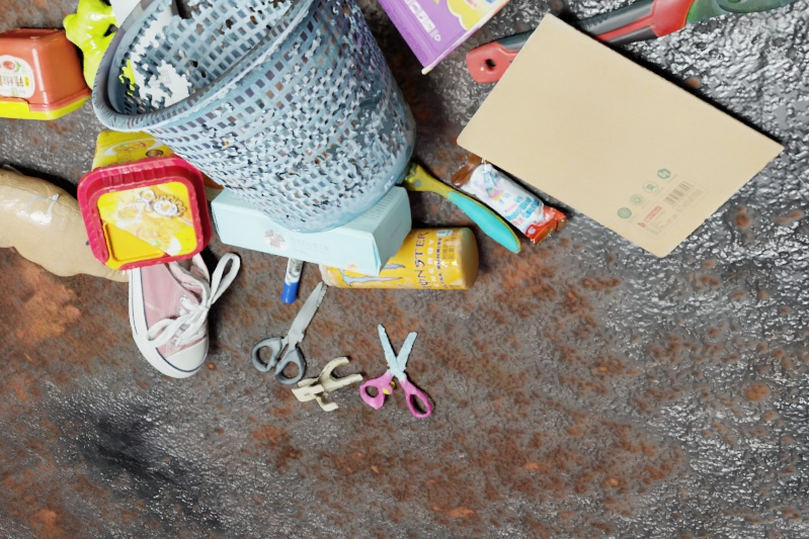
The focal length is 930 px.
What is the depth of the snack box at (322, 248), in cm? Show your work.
Endpoints: (215, 228), (412, 225)
Physical size: about 18.2 cm
Size in the image = sqrt((412 - 215)^2 + (228 - 225)^2) = 197 px
Distance from the camera = focal length * physical size / size in the image = 930 * 18.2 / 197 = 85.9 cm
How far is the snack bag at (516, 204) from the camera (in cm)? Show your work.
Endpoints: (461, 167), (553, 232)
Physical size: about 10.0 cm
Size in the image = sqrt((553 - 461)^2 + (232 - 167)^2) = 113 px
Distance from the camera = focal length * physical size / size in the image = 930 * 10.0 / 113 = 82.3 cm
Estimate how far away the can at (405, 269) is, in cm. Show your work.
Endpoints: (318, 265), (478, 265)
Physical size: about 15.3 cm
Size in the image = 478 - 318 = 160 px
Distance from the camera = focal length * physical size / size in the image = 930 * 15.3 / 160 = 88.9 cm
